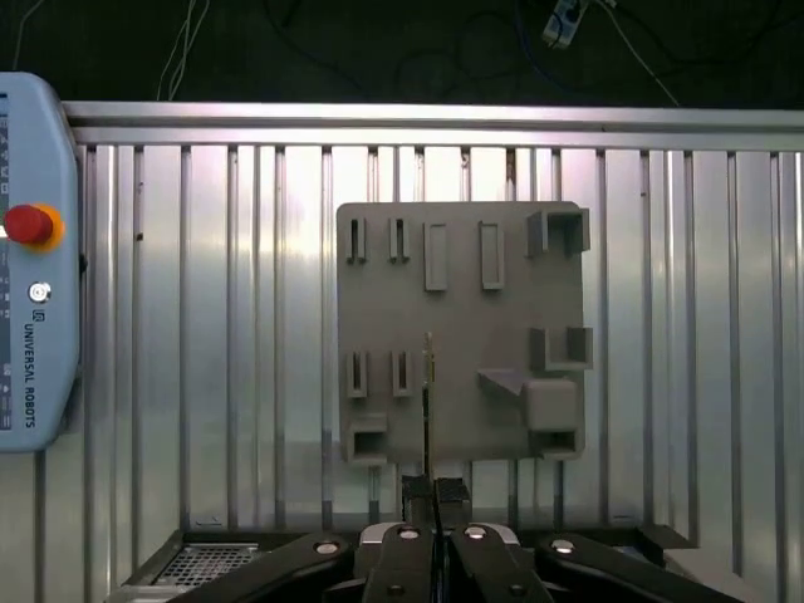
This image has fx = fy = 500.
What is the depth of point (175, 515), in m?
0.414
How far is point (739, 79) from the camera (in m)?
1.289
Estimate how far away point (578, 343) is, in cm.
39.8
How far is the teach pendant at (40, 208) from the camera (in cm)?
38.9
